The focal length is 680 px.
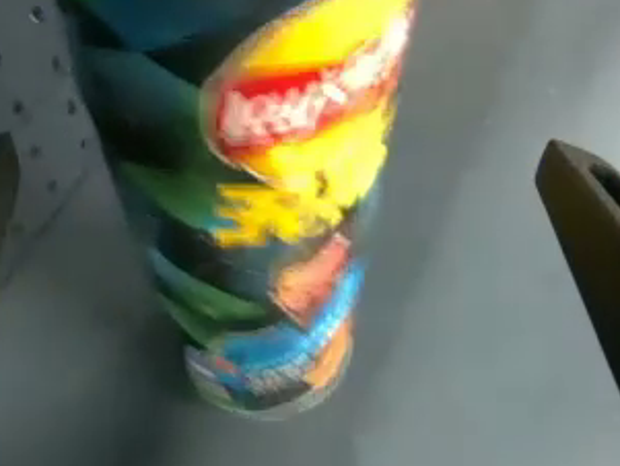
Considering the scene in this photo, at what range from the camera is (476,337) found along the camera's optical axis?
9.86 inches

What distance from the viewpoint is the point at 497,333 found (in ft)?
0.825

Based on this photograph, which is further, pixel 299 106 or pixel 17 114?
pixel 17 114

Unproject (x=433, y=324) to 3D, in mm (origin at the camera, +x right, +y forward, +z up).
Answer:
(44, 254, -33)

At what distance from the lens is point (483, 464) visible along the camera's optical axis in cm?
22.7

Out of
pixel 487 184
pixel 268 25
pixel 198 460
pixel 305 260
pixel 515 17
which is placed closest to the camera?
pixel 268 25

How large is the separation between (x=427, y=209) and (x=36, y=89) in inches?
6.38

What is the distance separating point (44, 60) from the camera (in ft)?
0.794

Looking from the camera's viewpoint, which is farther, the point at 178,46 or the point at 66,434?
the point at 66,434

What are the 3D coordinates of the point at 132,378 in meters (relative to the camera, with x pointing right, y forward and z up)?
(-0.064, 0.240, -0.053)

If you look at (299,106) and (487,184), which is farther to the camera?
(487,184)

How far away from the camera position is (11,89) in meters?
0.230

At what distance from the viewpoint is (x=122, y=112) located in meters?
0.106

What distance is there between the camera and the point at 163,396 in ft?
0.777

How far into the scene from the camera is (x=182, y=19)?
8.6 cm

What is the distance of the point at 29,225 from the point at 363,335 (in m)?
0.141

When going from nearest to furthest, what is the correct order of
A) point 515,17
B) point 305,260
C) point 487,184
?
point 305,260, point 487,184, point 515,17

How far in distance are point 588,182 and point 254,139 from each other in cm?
5.5

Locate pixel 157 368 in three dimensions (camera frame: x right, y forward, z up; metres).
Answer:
(-0.056, 0.242, -0.049)

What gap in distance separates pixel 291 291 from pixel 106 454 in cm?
11.5

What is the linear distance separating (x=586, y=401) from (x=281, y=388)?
10.5cm

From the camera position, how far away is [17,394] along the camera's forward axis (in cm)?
23.7
